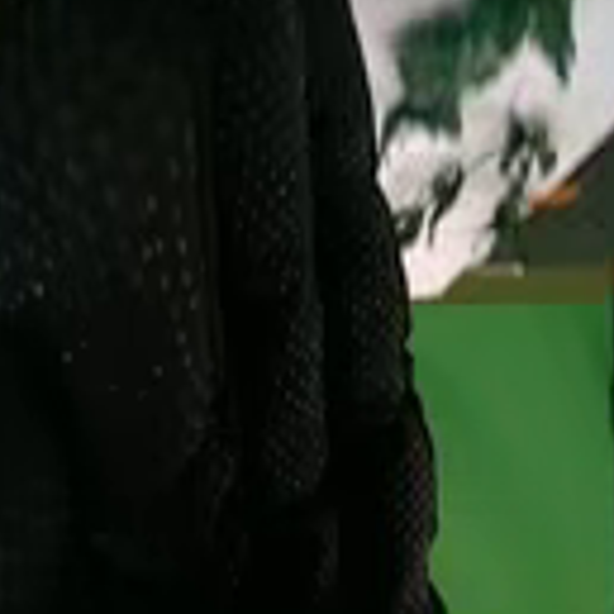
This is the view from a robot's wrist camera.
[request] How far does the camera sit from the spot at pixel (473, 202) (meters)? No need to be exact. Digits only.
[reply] 0.26
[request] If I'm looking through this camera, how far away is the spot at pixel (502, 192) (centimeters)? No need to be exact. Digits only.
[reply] 25
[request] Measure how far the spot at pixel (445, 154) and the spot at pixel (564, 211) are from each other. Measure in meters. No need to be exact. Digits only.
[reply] 0.10
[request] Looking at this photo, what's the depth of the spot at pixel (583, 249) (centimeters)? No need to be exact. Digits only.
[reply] 34
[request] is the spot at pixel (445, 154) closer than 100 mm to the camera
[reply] no
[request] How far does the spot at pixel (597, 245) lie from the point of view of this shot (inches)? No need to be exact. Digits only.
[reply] 13
